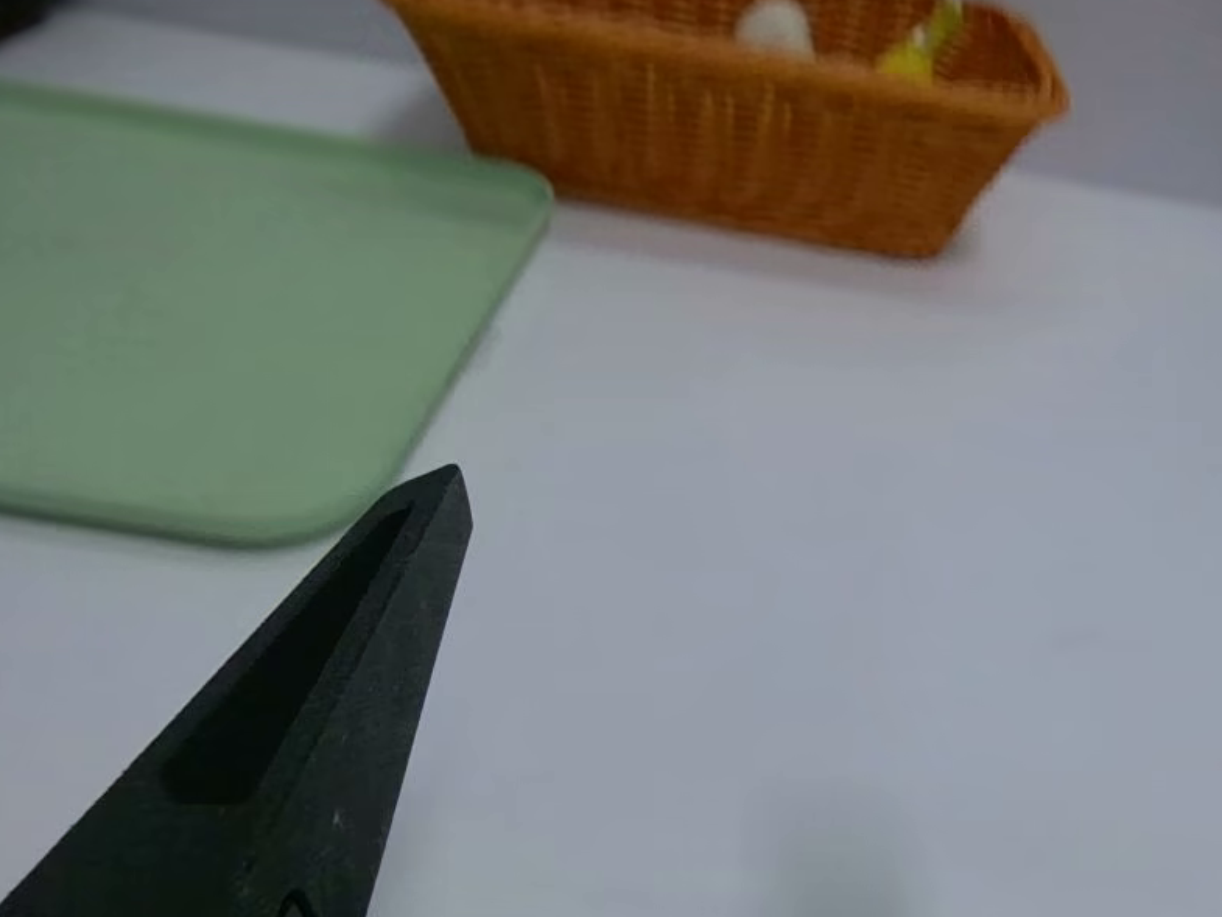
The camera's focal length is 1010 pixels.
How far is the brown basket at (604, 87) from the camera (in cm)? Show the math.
Actual size ≈ 25.2 cm
Edge pixels: (413, 37), (1021, 141)
Apparent size = √((1021 − 413)² + (141 − 37)²) = 617 px
Distance = focal length × actual size ÷ apparent size = 1010 × 25.2 ÷ 617 = 41.3 cm
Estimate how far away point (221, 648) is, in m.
0.238
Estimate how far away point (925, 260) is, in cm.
47.6
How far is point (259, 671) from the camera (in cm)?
8.4
